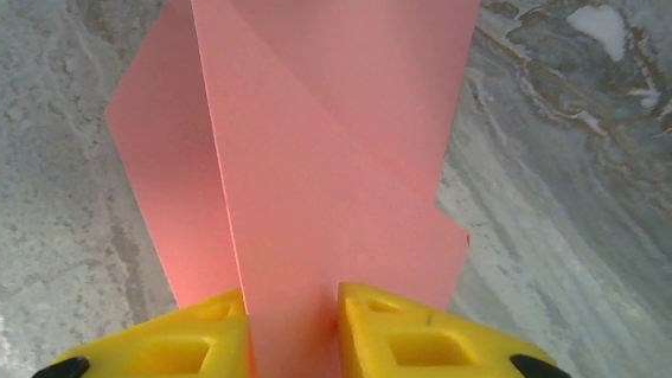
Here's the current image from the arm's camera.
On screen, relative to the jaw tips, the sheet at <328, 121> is higher.
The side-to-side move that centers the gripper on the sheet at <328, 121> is 0.008 m right.
